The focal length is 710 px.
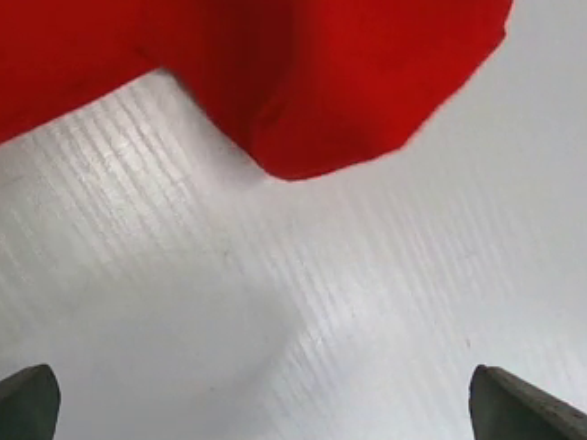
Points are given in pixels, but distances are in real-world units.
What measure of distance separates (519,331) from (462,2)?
9.5cm

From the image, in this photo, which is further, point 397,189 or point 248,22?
point 397,189

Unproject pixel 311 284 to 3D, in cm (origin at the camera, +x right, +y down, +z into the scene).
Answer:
(0.5, 1.7, 18.3)

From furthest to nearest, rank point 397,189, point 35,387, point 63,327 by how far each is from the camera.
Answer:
point 397,189 → point 63,327 → point 35,387

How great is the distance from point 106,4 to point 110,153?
0.03m

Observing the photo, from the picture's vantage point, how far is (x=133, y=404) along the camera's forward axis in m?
0.17

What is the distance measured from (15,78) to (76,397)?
72 millimetres

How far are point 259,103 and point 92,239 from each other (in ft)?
0.16

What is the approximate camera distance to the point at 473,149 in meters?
0.20

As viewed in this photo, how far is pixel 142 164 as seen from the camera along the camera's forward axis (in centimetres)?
16.6

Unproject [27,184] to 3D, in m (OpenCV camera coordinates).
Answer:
(-0.059, -0.008, 0.155)

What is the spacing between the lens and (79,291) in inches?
6.33

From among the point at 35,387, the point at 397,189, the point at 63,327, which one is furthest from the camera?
the point at 397,189

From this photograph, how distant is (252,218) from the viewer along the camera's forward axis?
6.95 inches

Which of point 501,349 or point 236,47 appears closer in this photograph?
point 236,47

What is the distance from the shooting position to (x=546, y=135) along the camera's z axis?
213 mm

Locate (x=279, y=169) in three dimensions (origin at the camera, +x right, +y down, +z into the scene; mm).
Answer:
(-4, -12, 172)

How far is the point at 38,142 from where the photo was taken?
156 millimetres

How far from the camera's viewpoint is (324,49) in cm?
16.7

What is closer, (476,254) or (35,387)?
(35,387)

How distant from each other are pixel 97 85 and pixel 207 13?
0.098 ft

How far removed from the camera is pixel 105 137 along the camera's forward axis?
16.2 cm

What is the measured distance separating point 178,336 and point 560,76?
135mm
